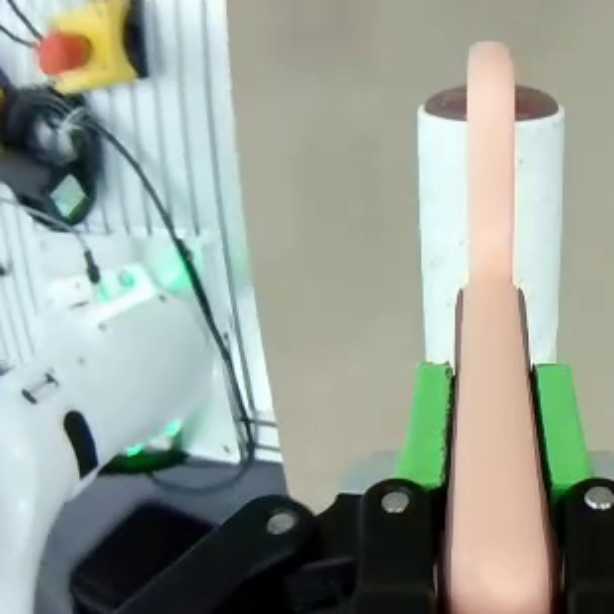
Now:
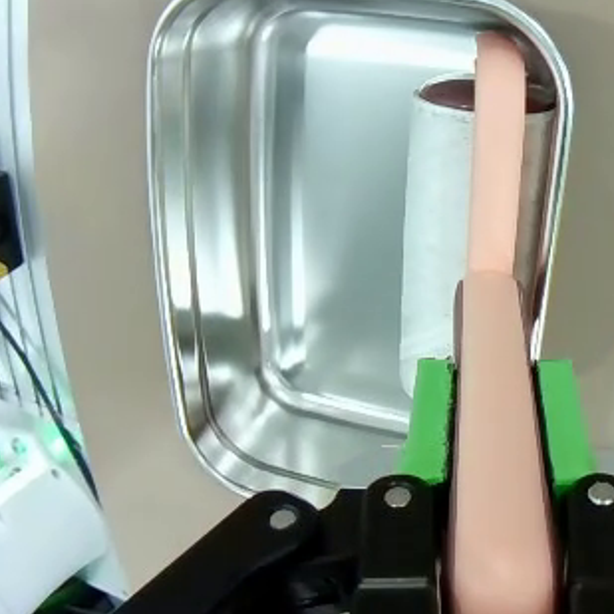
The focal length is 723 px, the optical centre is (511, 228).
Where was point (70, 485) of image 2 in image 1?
[180, 311]
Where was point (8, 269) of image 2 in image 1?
[135, 76]
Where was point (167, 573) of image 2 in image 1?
on the gripper
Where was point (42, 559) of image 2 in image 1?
[145, 378]
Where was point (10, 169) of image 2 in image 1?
out of view
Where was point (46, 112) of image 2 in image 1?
out of view
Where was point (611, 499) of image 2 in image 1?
on the gripper
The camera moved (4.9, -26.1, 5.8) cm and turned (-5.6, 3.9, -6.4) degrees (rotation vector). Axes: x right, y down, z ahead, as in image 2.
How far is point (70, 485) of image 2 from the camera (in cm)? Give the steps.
In image 1: (180, 311)
Lens distortion: too large to triangulate
Depth by eye ≈ 55.7 cm
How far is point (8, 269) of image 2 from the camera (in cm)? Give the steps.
In image 1: (135, 76)
Lens distortion: too large to triangulate
Depth by eye ≈ 47.5 cm
